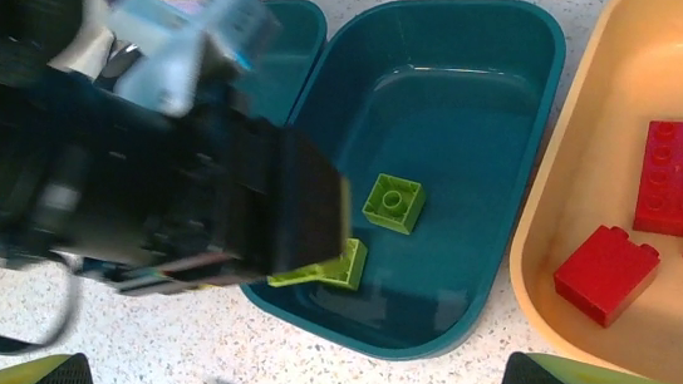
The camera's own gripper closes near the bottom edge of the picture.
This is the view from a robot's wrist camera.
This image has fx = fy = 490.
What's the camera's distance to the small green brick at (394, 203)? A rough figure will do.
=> approx. 34 centimetres
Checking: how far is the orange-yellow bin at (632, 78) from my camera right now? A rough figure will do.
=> approx. 32 centimetres
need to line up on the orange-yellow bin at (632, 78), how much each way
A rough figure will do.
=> 22 centimetres to the right and 0 centimetres up
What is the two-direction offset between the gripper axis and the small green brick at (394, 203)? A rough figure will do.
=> 7 centimetres to the right and 8 centimetres down
